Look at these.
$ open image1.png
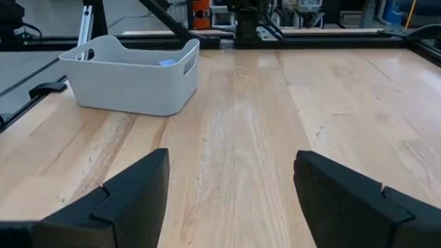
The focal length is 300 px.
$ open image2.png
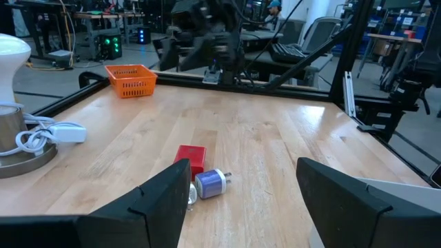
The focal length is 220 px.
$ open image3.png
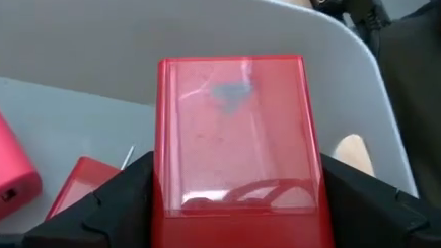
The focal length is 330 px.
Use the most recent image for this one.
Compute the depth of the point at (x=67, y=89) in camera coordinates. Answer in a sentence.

The camera sees the point at (x=67, y=89) at a depth of 169 mm.

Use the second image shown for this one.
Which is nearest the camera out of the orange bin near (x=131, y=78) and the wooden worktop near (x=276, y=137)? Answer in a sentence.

Out of the orange bin near (x=131, y=78) and the wooden worktop near (x=276, y=137), closest to the camera is the wooden worktop.

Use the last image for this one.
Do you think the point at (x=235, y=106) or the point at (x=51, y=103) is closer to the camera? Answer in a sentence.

From the camera's viewpoint, the closer of the point at (x=235, y=106) and the point at (x=51, y=103) is the point at (x=235, y=106).

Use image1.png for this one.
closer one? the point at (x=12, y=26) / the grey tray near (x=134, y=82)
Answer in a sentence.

Of the point at (x=12, y=26) and the grey tray near (x=134, y=82), the one in front from the camera's view is the grey tray near (x=134, y=82).

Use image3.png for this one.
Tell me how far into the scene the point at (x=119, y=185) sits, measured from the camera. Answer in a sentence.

Looking through the camera, the point at (x=119, y=185) is about 79 mm away.

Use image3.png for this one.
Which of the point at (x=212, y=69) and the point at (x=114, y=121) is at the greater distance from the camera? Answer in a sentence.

Looking at the point at (x=212, y=69) and the point at (x=114, y=121), the one further back is the point at (x=114, y=121).

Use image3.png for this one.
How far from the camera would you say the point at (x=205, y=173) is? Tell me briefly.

The point at (x=205, y=173) sits 84 mm from the camera.

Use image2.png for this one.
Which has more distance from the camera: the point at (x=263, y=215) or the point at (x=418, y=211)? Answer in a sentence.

From the camera's viewpoint, the farther of the point at (x=418, y=211) and the point at (x=263, y=215) is the point at (x=263, y=215).

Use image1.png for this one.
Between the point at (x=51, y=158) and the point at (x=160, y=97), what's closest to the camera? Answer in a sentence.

Measured from the camera, the closer of the point at (x=51, y=158) and the point at (x=160, y=97) is the point at (x=51, y=158).

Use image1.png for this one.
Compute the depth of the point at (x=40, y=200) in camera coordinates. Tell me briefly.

The point at (x=40, y=200) sits 299 mm from the camera.

